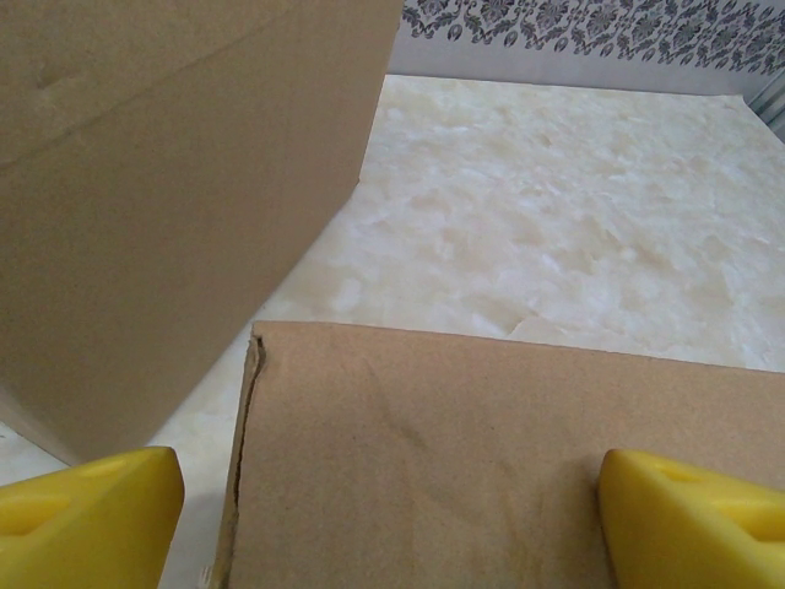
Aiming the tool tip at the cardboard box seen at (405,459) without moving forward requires 0.003 metres right and 0.005 metres up.
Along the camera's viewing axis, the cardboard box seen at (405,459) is 0.091 metres out.
